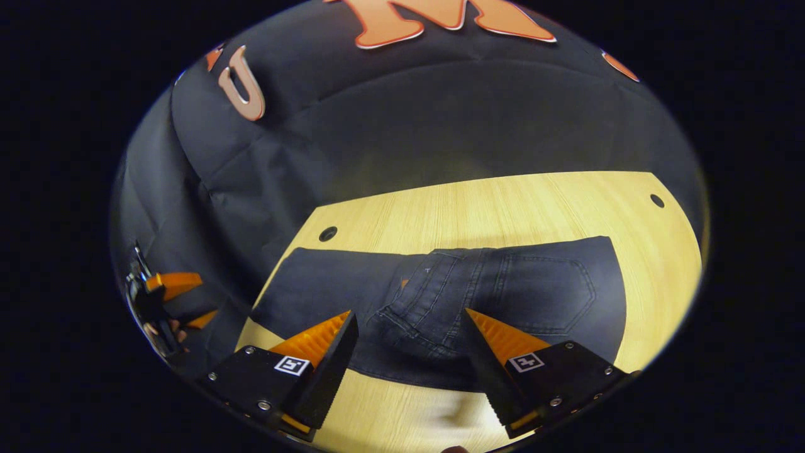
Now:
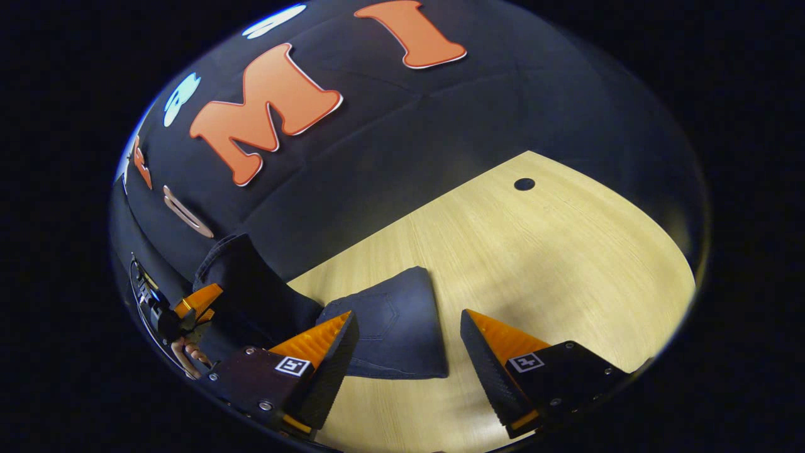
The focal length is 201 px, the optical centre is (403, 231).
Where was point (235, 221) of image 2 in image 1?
[311, 97]
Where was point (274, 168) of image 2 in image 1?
[431, 44]
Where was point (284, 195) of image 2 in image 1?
[427, 81]
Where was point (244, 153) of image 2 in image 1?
[400, 16]
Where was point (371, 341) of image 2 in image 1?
[547, 338]
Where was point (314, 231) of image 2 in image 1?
[433, 148]
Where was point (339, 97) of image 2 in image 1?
out of view
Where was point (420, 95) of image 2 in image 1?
out of view
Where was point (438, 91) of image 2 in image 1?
out of view
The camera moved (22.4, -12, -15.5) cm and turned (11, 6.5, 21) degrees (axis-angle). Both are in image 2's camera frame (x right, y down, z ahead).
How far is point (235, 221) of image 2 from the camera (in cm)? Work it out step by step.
In image 1: (311, 97)
Lens distortion: too large to triangulate
Depth by eye ~ 46.5 cm
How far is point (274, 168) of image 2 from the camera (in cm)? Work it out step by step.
In image 1: (431, 44)
Lens distortion: too large to triangulate
Depth by eye ~ 39.3 cm
